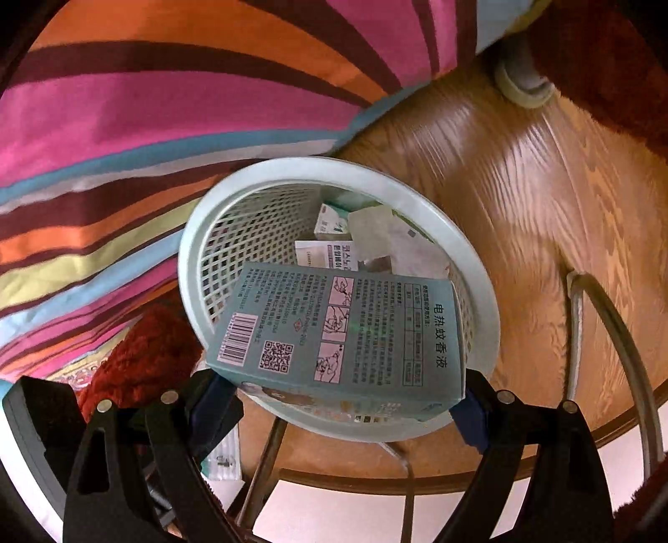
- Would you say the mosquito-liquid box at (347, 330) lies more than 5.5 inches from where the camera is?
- No
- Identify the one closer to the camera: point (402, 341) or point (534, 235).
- Point (402, 341)
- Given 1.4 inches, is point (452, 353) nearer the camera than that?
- No
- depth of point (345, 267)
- Around 12.2 inches
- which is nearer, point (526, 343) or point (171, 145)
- Point (171, 145)
